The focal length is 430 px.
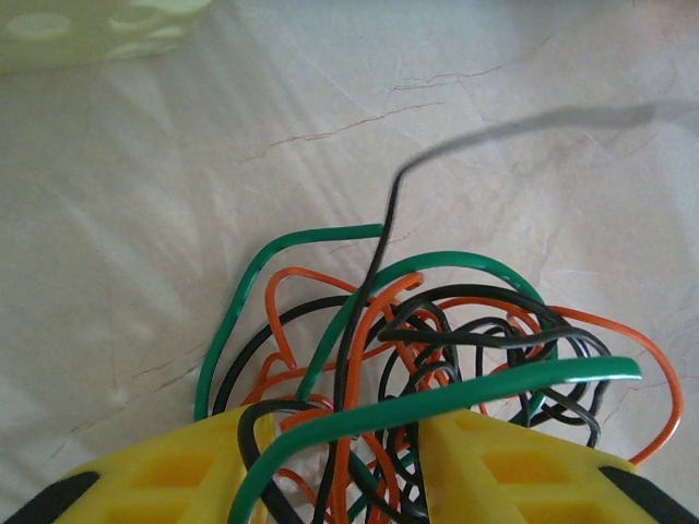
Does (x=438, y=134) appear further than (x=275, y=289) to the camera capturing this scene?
Yes

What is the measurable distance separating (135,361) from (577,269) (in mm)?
171

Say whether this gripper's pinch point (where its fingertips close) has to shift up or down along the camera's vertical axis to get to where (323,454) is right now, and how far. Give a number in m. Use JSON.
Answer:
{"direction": "down", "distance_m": 0.018}

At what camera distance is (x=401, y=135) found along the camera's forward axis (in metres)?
0.13

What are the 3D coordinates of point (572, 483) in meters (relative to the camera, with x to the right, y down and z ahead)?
(0.032, 0.031, 0.060)

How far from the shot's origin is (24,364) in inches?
3.31

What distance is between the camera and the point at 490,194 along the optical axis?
0.15 m

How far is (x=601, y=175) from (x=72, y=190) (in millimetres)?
202

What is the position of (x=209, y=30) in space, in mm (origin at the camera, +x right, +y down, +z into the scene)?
(-32, -56, 102)

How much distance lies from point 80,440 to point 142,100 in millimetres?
74

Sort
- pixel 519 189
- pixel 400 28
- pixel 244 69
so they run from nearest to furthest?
pixel 244 69
pixel 400 28
pixel 519 189

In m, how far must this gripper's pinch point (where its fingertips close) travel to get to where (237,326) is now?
0.04

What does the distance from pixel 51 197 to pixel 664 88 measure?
27.7 centimetres

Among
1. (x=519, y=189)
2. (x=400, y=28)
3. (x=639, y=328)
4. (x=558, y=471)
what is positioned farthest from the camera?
(x=639, y=328)

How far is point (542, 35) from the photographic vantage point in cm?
16.9

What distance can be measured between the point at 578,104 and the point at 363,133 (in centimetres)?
11.4

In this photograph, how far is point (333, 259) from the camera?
12.0 centimetres

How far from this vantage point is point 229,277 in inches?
4.14

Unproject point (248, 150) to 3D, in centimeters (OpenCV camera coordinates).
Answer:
(-2.4, -2.8, 10.8)

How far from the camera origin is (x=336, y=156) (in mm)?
121

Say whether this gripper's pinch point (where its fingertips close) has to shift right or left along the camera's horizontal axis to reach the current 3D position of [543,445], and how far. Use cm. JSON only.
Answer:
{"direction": "right", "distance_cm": 3.2}

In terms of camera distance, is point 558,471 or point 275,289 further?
point 275,289

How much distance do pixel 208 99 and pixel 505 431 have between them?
96mm

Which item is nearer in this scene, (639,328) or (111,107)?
(111,107)

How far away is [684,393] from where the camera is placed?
236 millimetres

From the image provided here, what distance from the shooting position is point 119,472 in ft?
0.21

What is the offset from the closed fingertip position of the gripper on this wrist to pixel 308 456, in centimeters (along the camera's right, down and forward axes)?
(-1.0, 1.7, 2.3)
